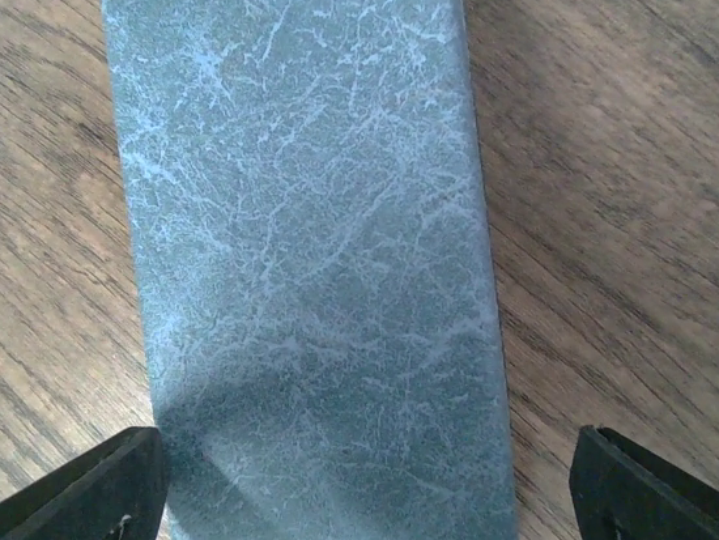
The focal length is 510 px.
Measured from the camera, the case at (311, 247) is 8.9cm away.
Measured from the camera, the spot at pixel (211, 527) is 9.4cm away.
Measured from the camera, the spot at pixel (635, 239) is 11.1cm away.
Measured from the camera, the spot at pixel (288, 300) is 9.0cm away.
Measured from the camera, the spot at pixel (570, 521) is 11.6cm away.
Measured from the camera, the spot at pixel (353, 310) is 8.8cm away.
